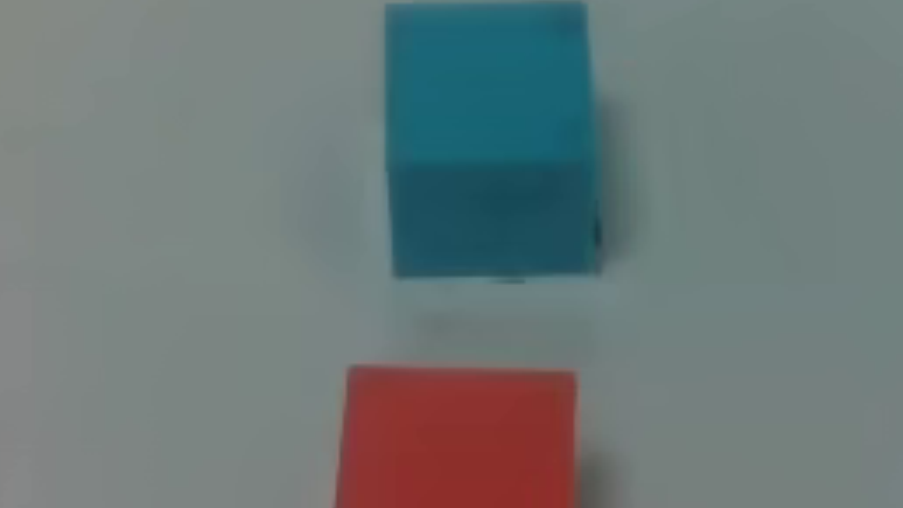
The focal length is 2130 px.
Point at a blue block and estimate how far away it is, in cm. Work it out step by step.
Position in the image: (491, 113)
Opposite edges: (489, 6), (495, 276)
Size in pixels = sqrt((495 - 489)**2 + (276 - 6)**2) = 270 px
Actual size ~ 5.4 cm
Distance = focal length * actual size / size in pixels = 2130 * 5.4 / 270 = 42.6 cm
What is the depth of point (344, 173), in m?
0.44
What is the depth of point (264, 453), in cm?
40.1
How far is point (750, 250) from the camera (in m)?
0.44
